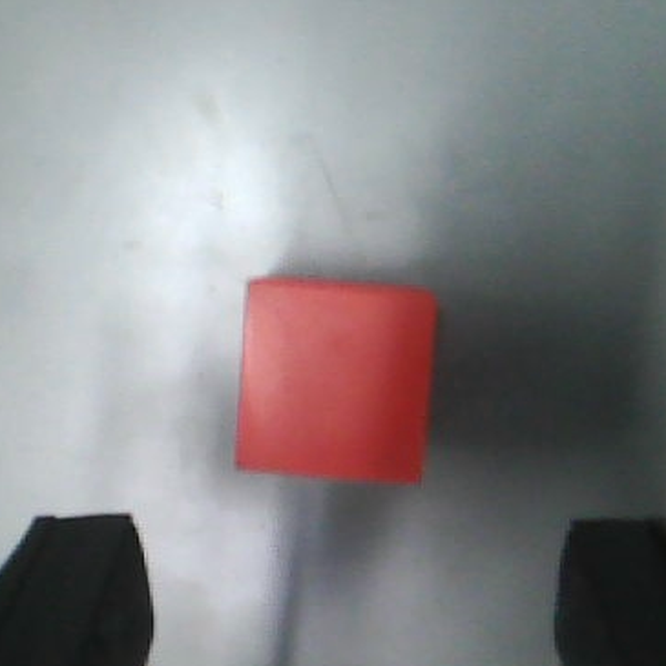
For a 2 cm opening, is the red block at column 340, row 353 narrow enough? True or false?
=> false
